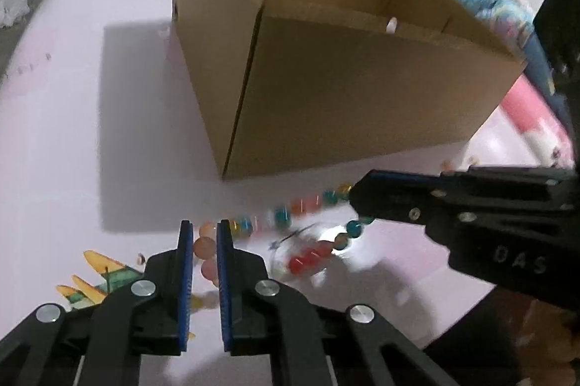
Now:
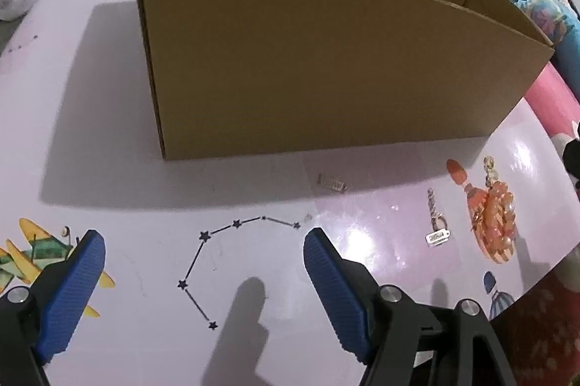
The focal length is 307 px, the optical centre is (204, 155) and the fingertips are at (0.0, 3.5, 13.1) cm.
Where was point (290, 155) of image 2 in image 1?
[328, 169]
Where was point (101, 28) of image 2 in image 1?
[119, 50]
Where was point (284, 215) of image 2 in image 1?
[332, 220]
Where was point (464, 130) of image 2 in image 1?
[453, 137]
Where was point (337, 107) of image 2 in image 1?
[370, 128]
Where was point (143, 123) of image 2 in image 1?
[193, 146]
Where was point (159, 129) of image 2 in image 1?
[225, 152]
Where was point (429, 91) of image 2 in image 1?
[432, 110]
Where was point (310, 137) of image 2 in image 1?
[345, 153]
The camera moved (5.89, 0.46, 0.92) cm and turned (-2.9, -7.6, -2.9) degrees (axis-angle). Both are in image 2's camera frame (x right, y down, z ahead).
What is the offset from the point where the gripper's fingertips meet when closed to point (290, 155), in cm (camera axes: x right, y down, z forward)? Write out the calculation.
In image 1: (328, 169)
Lens distortion: small
Without the rotation = (328, 169) rotated by (2.9, 7.6, 2.9) degrees = (378, 162)
Disparity in x = 378 − 290 = 88 px
Pixels from centre = 378 − 204 = 174 px
Depth = (focal length × move right − pixels from centre × move ahead) ÷ disparity = (307 × 5.89 − 174 × 0.92) ÷ 88 = (1808.23 − 160.08) ÷ 88 = 1648.15 ÷ 88 = 18.7 cm
Right of the camera = (x − centre x) × depth ÷ focal length = (290 − 204) × 18.7 ÷ 307 = 5.2 cm
Down from the camera = (y − centre y) × depth ÷ focal length = (155 − 155) × 18.7 ÷ 307 = 0.0 cm
Offset = (right, down, depth) − fingertips = (5.2, 0.0, 18.7) − (0.0, 3.5, 13.1) = (5.2, -3.5, 5.6) cm
Between the fingers? no
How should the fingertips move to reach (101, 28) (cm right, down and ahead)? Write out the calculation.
In image 1: (119, 50)
Lens distortion: too large to triangulate
Estimated depth ≈ 25.7 cm
Right of the camera ≈ -9.6 cm
Down from the camera ≈ -11.8 cm
Offset = (right, down, depth) − fingertips = (-9.6, -11.8, 25.7) − (0.0, 3.5, 13.1) = (-9.6, -15.3, 12.6) cm
Between the fingers? no
